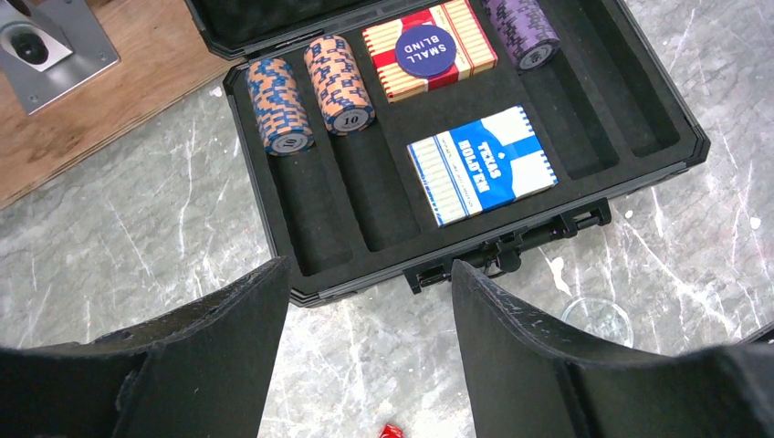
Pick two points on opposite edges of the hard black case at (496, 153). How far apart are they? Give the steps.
True span ≈ 34.7 cm
Opposite edges: (244, 153), (706, 153)
Apparent span = 706 - 244 = 462 px
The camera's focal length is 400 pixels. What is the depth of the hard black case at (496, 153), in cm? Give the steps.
Distance from the camera = focal length * true span / apparent span = 400 * 34.7 / 462 = 30.0 cm
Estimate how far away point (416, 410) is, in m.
0.326
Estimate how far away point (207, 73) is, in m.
0.374
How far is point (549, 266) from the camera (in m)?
0.340
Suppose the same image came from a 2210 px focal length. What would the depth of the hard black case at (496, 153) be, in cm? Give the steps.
Distance from the camera = focal length * true span / apparent span = 2210 * 34.7 / 462 = 166.0 cm
